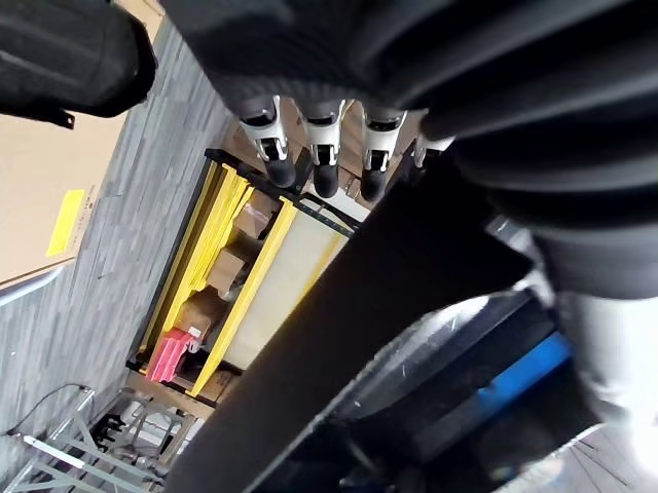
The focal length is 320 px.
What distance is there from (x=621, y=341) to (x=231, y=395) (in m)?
0.150

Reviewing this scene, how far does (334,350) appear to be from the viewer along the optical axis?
118 mm

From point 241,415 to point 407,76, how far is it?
13.6 cm

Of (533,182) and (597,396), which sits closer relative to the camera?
(533,182)

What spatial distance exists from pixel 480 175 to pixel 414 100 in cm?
2.5

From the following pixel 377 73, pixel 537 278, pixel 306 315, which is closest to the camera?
pixel 377 73

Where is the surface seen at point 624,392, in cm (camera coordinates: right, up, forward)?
(10.8, -4.8, 12.0)

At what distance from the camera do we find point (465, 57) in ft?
0.171

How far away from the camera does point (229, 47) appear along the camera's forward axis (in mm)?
78

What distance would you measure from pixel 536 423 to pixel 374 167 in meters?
0.238

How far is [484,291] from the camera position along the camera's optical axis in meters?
0.097

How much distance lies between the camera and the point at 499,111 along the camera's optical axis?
0.055 metres

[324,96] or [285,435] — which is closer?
[324,96]

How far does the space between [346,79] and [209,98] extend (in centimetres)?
205.7

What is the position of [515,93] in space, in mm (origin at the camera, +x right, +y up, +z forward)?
(29, 28, 52)

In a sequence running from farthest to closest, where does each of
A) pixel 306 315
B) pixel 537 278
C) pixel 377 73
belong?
pixel 306 315 → pixel 537 278 → pixel 377 73

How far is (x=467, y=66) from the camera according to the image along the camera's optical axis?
2.10 inches

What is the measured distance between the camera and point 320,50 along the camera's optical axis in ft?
0.233

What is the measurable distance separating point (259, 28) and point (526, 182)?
68 mm

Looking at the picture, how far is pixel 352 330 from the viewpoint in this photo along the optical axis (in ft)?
0.382

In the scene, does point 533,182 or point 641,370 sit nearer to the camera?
point 533,182

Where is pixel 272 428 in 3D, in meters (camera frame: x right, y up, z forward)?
(-0.024, -0.062, 0.122)

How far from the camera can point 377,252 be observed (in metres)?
0.124
